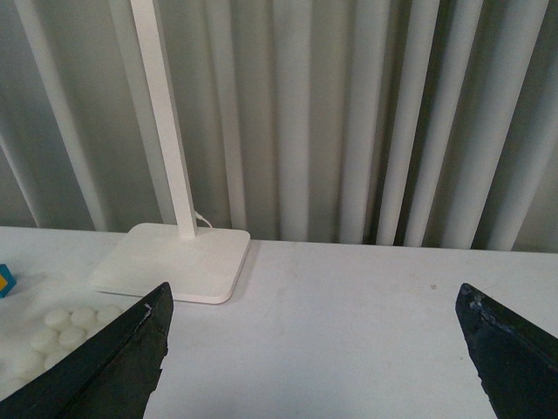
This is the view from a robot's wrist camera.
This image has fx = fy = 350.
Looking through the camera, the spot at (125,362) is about 74 mm away.
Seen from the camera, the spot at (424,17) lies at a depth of 427 mm.
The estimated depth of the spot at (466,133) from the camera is 522 mm.
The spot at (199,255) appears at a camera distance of 560 mm.
